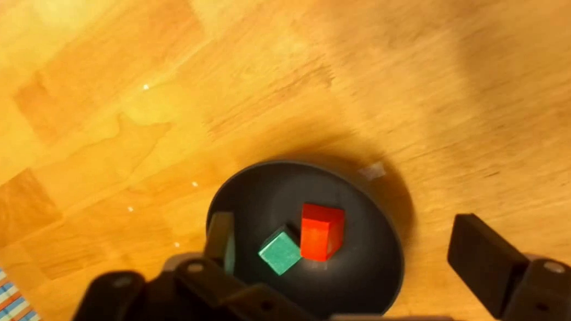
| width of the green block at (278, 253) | 3.6 centimeters |
